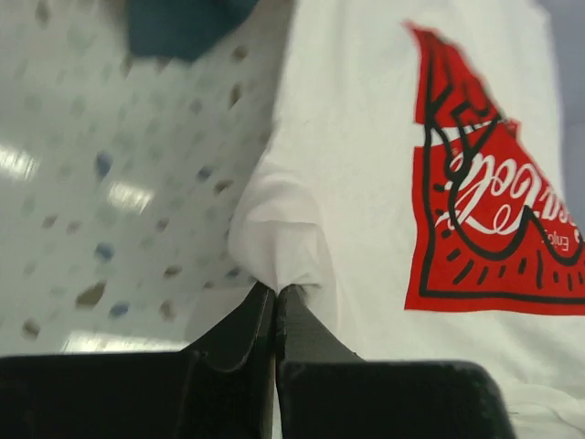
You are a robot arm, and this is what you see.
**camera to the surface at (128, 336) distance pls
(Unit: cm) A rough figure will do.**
Approximately 32 centimetres.

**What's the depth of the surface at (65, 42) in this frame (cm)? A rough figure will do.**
Approximately 30 centimetres.

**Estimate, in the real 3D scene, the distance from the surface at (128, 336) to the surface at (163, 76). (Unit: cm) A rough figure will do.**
Approximately 25 centimetres.

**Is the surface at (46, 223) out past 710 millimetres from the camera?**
No.

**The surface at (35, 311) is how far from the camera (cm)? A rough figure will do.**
Approximately 28 centimetres.

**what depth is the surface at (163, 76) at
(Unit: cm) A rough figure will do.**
Approximately 35 centimetres.

